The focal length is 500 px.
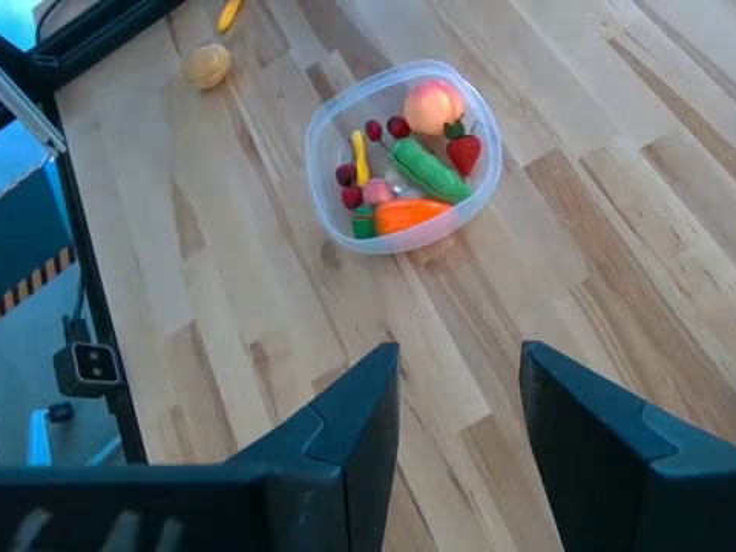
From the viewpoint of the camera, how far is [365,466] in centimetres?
7.0

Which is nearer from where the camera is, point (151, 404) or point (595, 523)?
point (595, 523)

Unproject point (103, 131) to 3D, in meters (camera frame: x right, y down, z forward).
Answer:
(-0.335, -0.185, 0.670)

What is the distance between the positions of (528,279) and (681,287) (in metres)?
0.121

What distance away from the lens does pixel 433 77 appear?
1.580 feet

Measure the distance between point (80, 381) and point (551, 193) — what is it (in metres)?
0.473

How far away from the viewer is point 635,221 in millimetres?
401

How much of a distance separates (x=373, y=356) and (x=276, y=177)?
478mm

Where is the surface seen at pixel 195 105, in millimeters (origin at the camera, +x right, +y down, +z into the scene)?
(-208, -208, 628)

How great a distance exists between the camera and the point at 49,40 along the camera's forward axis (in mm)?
723

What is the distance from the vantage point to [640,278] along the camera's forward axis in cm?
38.7

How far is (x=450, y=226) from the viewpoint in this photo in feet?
1.443

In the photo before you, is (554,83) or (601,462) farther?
(554,83)

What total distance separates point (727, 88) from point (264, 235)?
0.458 m

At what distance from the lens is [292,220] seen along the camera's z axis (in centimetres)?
52.5

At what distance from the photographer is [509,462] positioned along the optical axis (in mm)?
382

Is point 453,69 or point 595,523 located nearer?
point 595,523

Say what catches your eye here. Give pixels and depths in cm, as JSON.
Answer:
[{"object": "orange carrot", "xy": [410, 216], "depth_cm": 44.3}, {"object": "green pod", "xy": [425, 170], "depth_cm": 44.2}]
